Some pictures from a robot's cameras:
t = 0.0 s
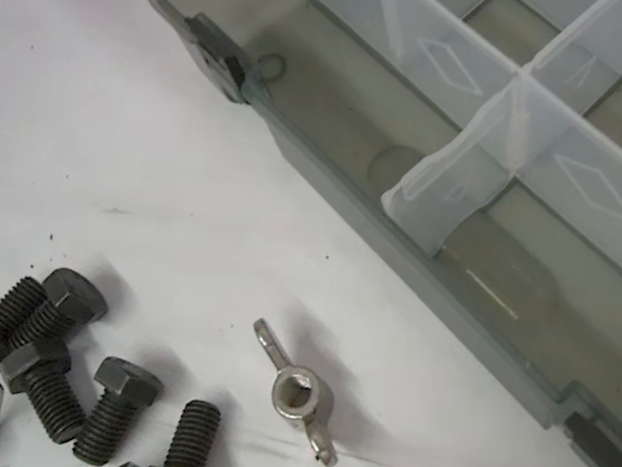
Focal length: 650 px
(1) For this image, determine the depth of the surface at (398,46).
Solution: 277 millimetres.
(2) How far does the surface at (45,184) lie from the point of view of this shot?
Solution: 319 millimetres.
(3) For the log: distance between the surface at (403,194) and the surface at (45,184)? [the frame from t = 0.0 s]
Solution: 185 millimetres.
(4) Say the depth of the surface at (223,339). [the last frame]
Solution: 260 millimetres.
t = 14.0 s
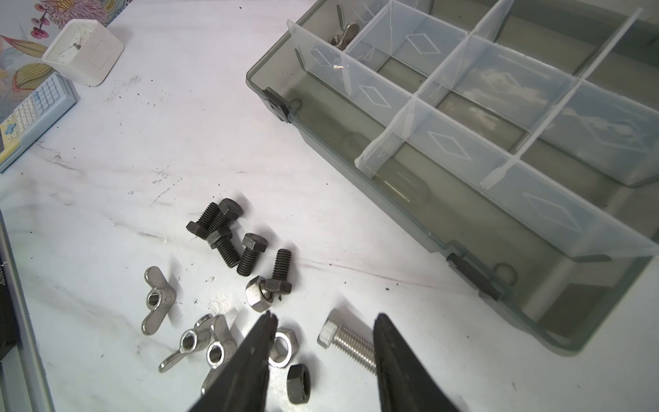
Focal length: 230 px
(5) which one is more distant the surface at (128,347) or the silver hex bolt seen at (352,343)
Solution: The surface at (128,347).
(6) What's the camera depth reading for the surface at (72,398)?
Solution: 224 millimetres.
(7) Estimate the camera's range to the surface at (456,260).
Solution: 136 millimetres.
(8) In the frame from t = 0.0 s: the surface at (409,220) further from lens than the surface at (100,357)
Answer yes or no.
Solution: No.
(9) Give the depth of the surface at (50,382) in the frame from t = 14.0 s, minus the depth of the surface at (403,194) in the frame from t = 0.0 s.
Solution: 31 millimetres.
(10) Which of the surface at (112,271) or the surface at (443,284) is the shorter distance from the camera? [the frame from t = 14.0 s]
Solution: The surface at (443,284).
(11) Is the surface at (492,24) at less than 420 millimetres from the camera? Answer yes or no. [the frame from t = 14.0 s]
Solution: Yes.
